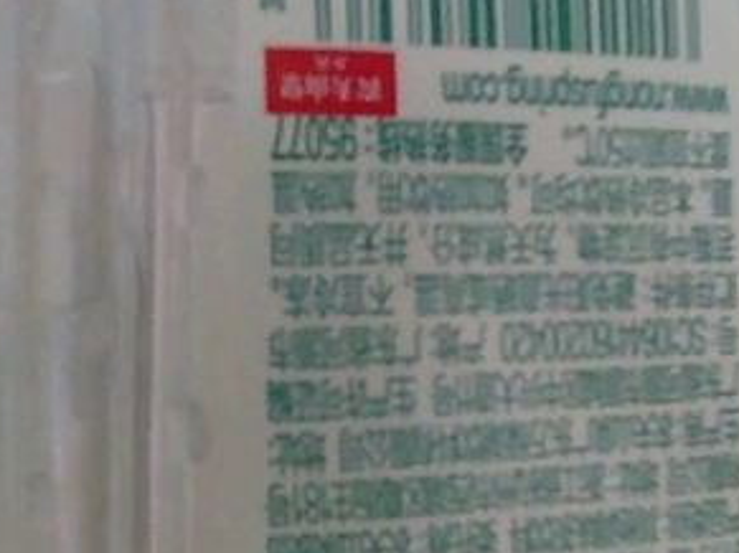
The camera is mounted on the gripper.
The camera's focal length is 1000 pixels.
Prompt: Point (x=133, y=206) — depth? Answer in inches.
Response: about 4.3in

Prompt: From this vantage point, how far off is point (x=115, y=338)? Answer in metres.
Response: about 0.106m

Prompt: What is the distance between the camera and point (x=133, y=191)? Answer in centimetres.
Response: about 10.9cm

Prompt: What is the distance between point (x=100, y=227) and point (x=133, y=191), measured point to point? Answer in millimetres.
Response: about 5mm

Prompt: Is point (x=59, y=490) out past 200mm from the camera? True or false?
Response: false

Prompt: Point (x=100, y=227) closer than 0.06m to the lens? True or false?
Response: false

